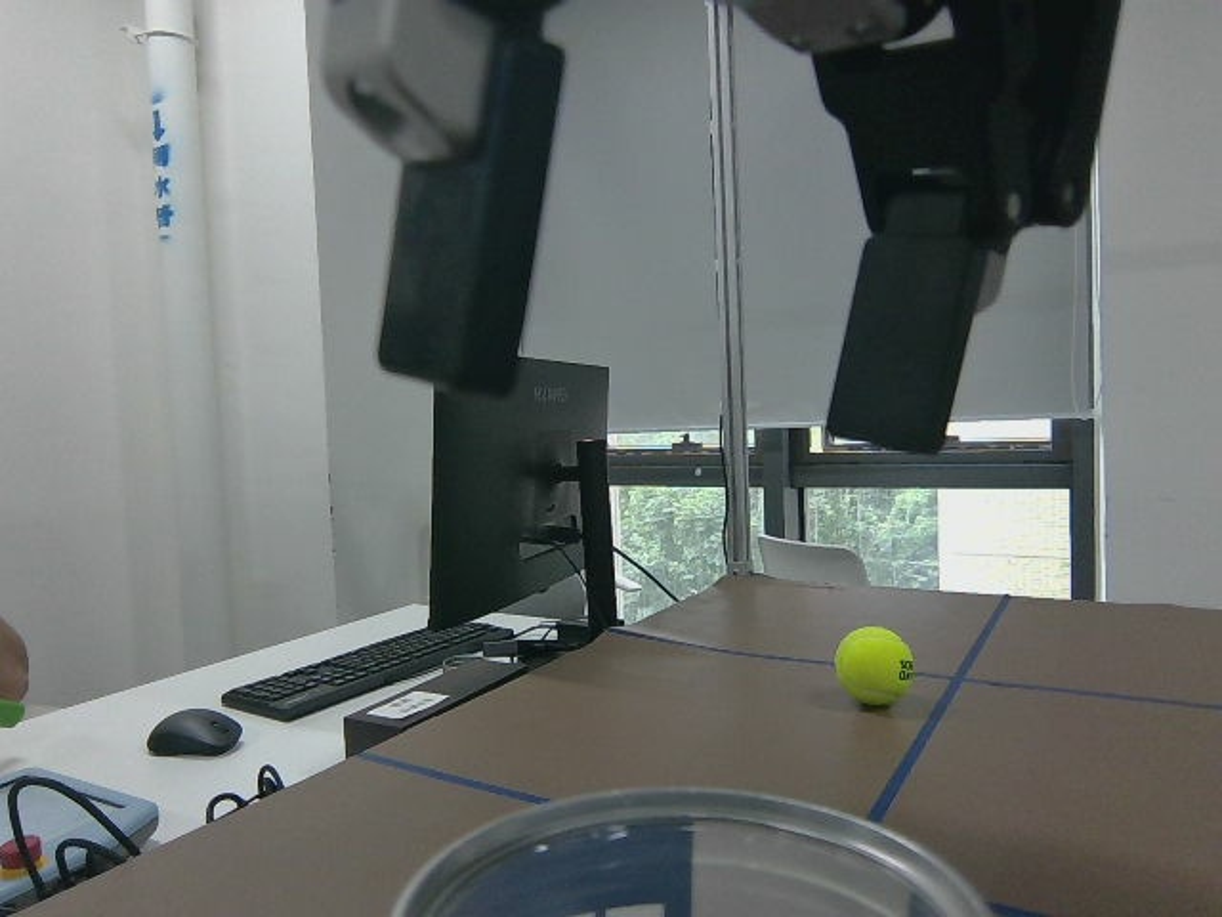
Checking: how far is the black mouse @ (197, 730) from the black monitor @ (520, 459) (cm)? 49 centimetres
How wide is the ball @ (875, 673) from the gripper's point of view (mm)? 67 millimetres
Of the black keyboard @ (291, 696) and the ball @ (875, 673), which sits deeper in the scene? The black keyboard
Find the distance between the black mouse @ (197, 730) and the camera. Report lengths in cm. 102 centimetres
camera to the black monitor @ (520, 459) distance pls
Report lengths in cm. 114 centimetres
